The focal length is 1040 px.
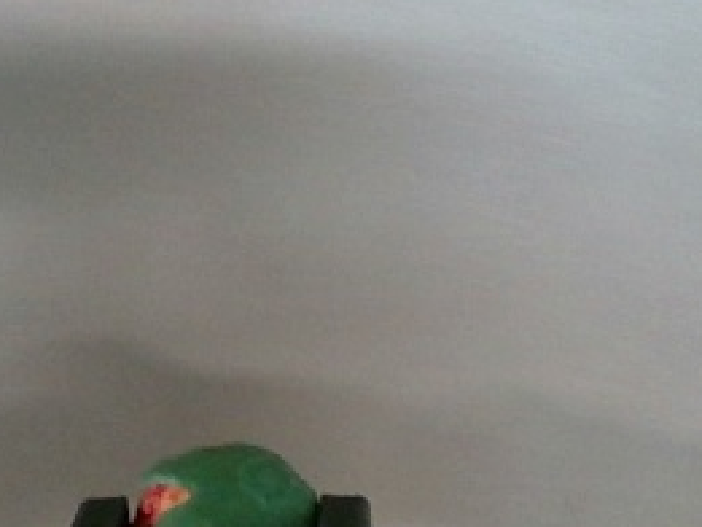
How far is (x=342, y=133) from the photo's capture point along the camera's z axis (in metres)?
0.210

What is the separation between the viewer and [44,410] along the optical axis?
0.223 m

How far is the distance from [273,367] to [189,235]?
0.107 ft

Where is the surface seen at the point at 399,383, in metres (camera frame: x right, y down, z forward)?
(0.010, 0.024, 0.221)

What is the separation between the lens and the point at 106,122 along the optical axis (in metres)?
0.211

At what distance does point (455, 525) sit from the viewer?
8.92 inches

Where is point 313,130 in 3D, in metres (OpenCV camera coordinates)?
(-0.008, -0.027, 0.210)

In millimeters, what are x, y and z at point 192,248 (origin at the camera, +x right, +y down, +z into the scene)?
(-33, -3, 216)

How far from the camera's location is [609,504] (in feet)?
0.738

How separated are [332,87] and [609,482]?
10.0cm

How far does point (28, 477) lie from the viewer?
0.226 m

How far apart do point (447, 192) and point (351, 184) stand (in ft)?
0.065

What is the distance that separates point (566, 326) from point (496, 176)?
0.034 metres

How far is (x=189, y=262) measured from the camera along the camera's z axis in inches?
8.52

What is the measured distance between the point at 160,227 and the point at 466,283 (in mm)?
64

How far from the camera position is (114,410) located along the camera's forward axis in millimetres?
223

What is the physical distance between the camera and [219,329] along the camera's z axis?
219mm

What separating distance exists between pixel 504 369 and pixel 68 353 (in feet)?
0.300
